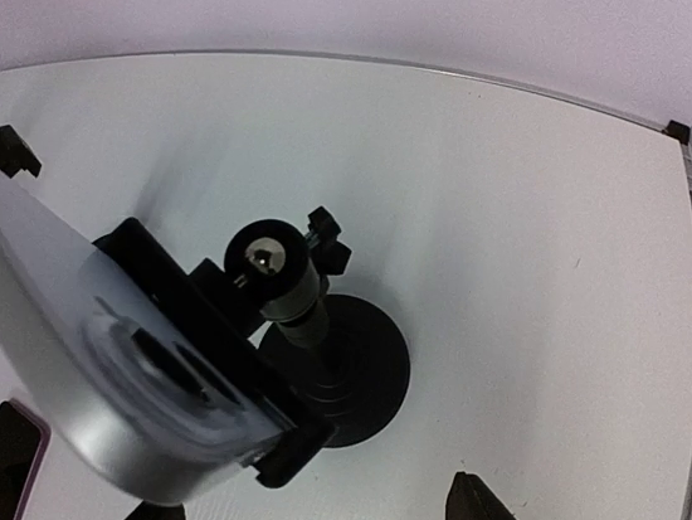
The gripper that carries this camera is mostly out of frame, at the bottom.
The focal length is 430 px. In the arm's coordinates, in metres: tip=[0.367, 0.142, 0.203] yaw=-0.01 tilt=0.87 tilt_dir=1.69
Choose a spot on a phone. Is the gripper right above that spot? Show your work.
Phone: pixel (16, 442)
Spot straight below the gripper: (349, 478)
Gap right in the image ≈ -0.300 m
Gap up in the image ≈ 0.011 m
Image right, in the arm's axes = (cos(yaw), sin(yaw)) = (cos(-0.01), sin(-0.01)) = (1.000, -0.010)
Image up, in the arm's axes = (-sin(yaw), cos(yaw)) = (0.010, 1.000)
Move = gap right × image right + gap up × image up = -0.300 × (1.000, -0.010) + 0.011 × (0.010, 1.000) = (-0.300, 0.014) m
New position = tip + move = (0.367, 0.142) + (-0.300, 0.014) = (0.067, 0.156) m
Length of the move = √((-0.300)² + 0.014²) = 0.300 m
Lined up (within 0.02 m)? 0.300 ≥ 0.02, so no
